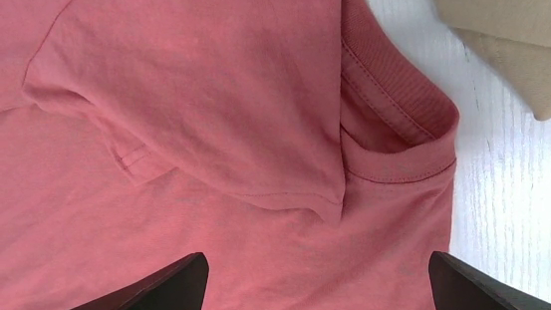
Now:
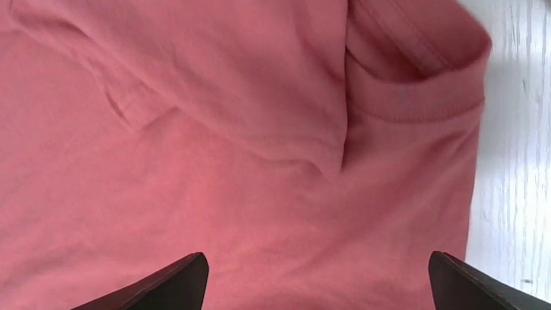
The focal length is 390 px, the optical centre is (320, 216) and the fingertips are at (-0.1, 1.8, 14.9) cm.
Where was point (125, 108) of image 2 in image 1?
[131, 164]
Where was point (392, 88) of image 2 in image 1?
[376, 153]
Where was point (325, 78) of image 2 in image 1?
[323, 142]
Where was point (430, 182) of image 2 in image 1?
[413, 231]
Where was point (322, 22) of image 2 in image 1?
[319, 95]
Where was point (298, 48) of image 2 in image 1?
[297, 117]
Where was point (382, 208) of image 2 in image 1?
[371, 252]
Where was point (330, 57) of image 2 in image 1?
[327, 125]
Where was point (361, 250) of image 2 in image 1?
[353, 288]
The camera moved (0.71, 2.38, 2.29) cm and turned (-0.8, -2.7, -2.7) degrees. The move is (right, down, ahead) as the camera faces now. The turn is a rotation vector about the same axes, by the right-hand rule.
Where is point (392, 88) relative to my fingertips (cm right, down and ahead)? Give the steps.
Match in image 1: (376, 153)
Lens distortion: small
Without the rotation = (376, 153) rotated by (0.8, 2.7, 2.7) degrees = (398, 150)
Parallax in y = 150 - 88 = 62 px
Pixels from centre = 150 - 216 = -66 px
Depth = (focal length × move down - pixels from centre × move ahead) / parallax = (390 × 2.38 - (-66) × 2.29) / 62 = (928.2 - (-151.14)) / 62 = 1079.34 / 62 = 17.4 cm
Right of the camera = (x - centre x) × depth / focal length = (392 - 320) × 17.4 / 390 = 3.2 cm
Down from the camera = (y - centre y) × depth / focal length = (88 - 216) × 17.4 / 390 = -5.7 cm
From the fingertips = (right, down, depth) - fingertips = (3.2, -5.7, 17.4) - (-0.1, 1.8, 14.9) = (3.3, -7.5, 2.5) cm
If I closed now, would that point be between the fingertips? no
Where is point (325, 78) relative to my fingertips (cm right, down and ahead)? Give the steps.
Match in image 1: (323, 142)
Lens distortion: small
Without the rotation = (323, 142) rotated by (0.8, 2.7, 2.7) degrees = (345, 137)
Parallax in y = 137 - 78 = 59 px
Pixels from centre = 137 - 216 = -79 px
Depth = (focal length × move down - pixels from centre × move ahead) / parallax = (390 × 2.38 - (-79) × 2.29) / 59 = (928.2 - (-180.91)) / 59 = 1109.11 / 59 = 18.8 cm
Right of the camera = (x - centre x) × depth / focal length = (325 - 320) × 18.8 / 390 = 0.2 cm
Down from the camera = (y - centre y) × depth / focal length = (78 - 216) × 18.8 / 390 = -6.7 cm
From the fingertips = (right, down, depth) - fingertips = (0.2, -6.7, 18.8) - (-0.1, 1.8, 14.9) = (0.3, -8.5, 3.9) cm
If I closed now, would that point be between the fingertips? no
